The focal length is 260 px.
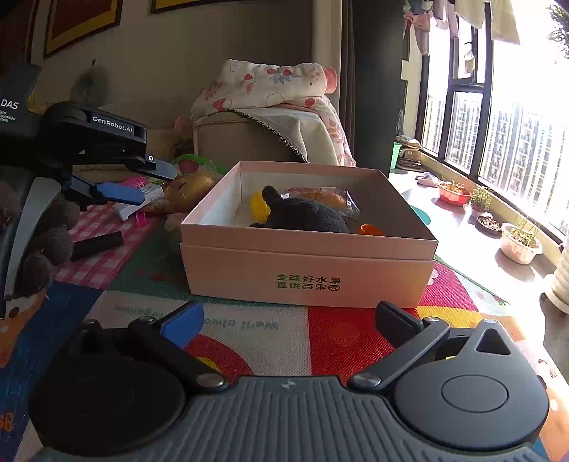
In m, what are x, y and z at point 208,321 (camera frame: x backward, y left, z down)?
(-0.195, 0.063, 0.064)

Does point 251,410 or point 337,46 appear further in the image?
point 337,46

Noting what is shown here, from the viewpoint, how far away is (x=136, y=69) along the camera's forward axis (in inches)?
40.04

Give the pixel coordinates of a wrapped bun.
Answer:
(319,198)

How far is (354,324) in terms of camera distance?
0.20 meters

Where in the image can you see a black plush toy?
(306, 214)

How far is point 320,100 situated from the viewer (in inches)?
20.61

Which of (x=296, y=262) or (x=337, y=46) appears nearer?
(x=296, y=262)

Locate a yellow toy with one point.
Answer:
(259,206)

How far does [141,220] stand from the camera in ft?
1.08

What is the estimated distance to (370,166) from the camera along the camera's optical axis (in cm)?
102.5

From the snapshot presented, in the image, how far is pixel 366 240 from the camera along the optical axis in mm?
182

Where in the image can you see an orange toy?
(370, 230)

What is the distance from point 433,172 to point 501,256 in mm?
1712

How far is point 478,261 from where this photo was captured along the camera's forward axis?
128.0 cm

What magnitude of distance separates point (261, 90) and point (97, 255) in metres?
0.44

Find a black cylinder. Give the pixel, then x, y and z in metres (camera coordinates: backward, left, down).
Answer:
(98, 243), at (-0.258, 0.226, 0.005)

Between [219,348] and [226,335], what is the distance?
0.044ft

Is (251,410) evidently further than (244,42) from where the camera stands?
No

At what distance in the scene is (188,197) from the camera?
10.87 inches

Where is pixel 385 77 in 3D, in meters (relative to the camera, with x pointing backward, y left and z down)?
(-0.840, -0.376, -0.630)

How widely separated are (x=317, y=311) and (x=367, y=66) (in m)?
0.94

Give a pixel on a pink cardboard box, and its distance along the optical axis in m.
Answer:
[309, 273], 0.196 m
